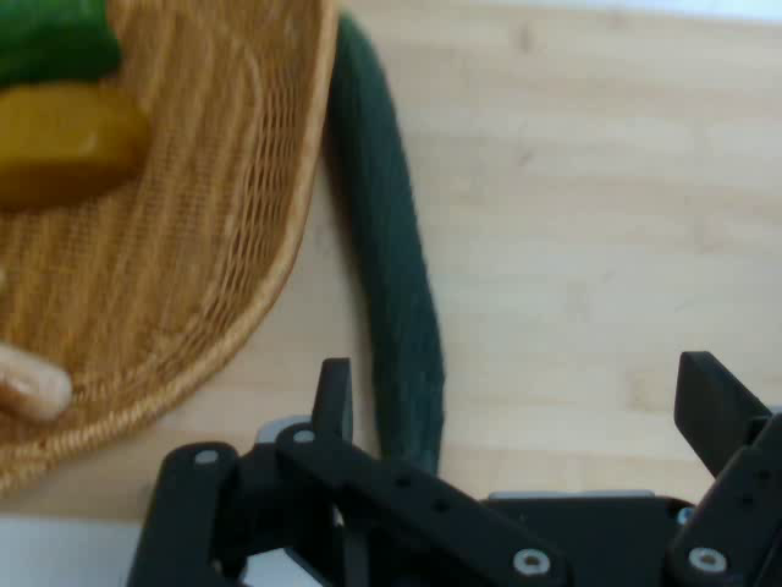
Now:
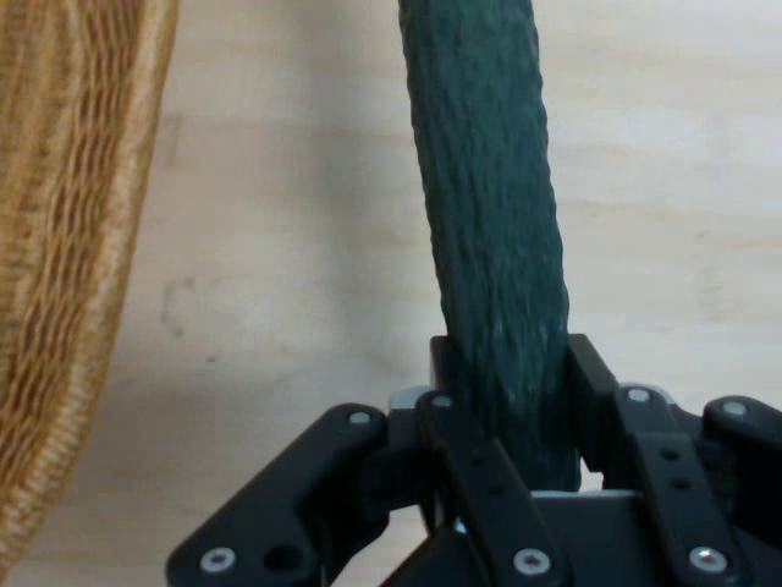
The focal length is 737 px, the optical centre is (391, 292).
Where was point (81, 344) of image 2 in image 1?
[291, 218]
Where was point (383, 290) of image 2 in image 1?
[463, 235]
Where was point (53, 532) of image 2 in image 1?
[247, 377]
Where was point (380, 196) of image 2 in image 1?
[460, 175]
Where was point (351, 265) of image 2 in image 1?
[440, 219]
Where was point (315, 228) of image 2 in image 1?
[416, 195]
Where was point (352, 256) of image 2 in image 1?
[441, 213]
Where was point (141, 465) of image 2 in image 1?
[303, 339]
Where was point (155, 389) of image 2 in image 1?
[311, 293]
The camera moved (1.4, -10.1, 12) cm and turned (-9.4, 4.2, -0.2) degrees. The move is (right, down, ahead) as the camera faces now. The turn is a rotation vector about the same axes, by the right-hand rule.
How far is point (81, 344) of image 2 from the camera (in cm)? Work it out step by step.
Same point in image 1: (291, 218)
Lens distortion: small
With the camera's turn undone = (291, 218) rotated by (9.4, -4.2, 0.2) degrees = (232, 90)
Parallax in y = 90 - 344 = -254 px
Pixels from centre = 90 - 292 = -202 px
Depth = (focal length × move down - pixels from centre × move ahead) / parallax = (737 × (-10.1) - (-202) × 12) / (-254) = (-7443.7 - (-2424)) / (-254) = -5019.7 / (-254) = 19.8 cm
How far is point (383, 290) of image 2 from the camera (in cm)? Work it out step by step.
Same point in image 1: (463, 235)
Lens distortion: small
With the camera's turn undone = (463, 235) rotated by (9.4, -4.2, 0.2) degrees = (410, 111)
Parallax in y = 111 - 290 = -179 px
Pixels from centre = 111 - 292 = -181 px
Depth = (focal length × move down - pixels from centre × move ahead) / parallax = (737 × (-10.1) - (-181) × 12) / (-179) = (-7443.7 - (-2172)) / (-179) = -5271.7 / (-179) = 29.5 cm
